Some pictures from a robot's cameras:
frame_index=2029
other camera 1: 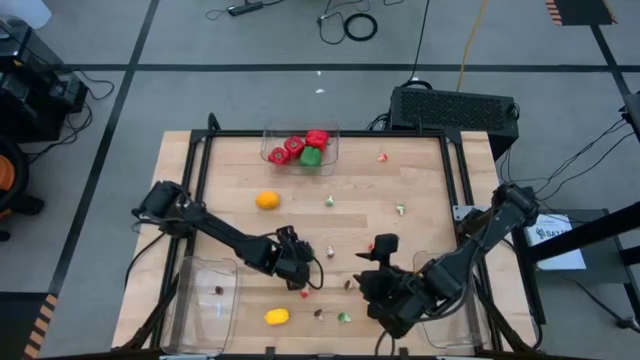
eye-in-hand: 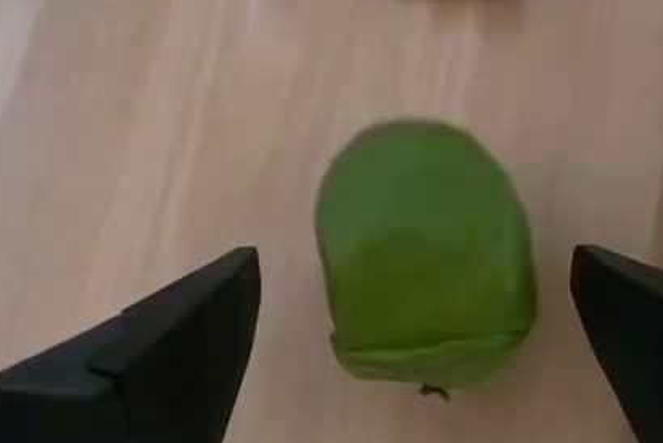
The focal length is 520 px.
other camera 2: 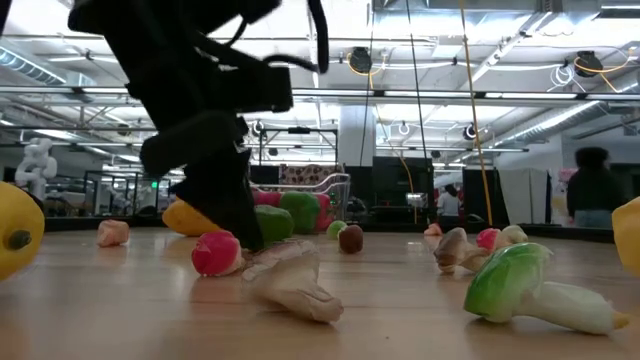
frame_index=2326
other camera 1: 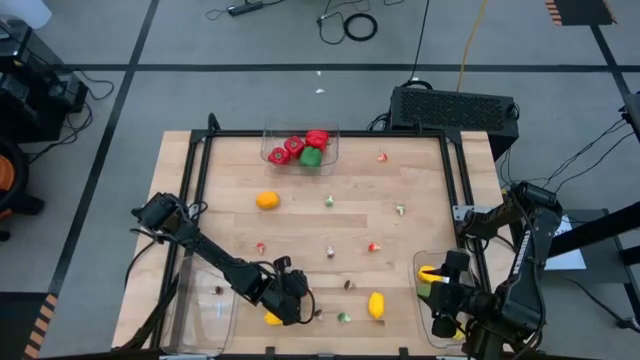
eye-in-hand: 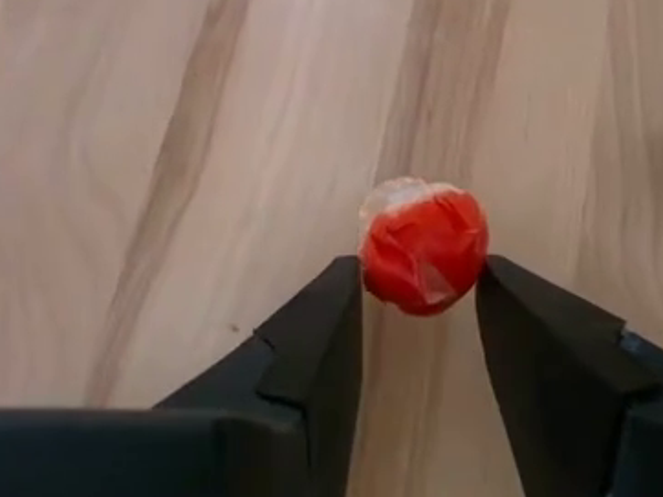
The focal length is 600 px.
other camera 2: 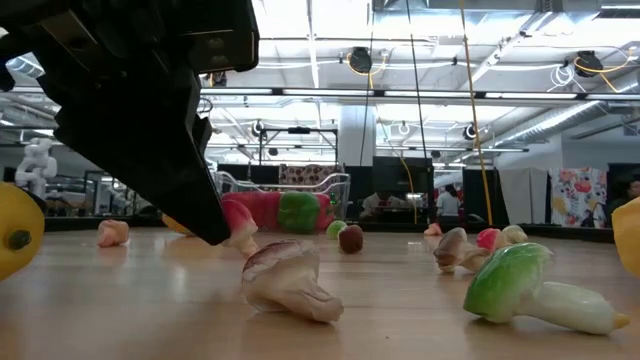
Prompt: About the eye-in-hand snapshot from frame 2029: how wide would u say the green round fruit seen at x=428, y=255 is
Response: approx. 0.037 meters

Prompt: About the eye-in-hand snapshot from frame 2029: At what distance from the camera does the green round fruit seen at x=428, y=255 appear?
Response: approx. 0.090 meters

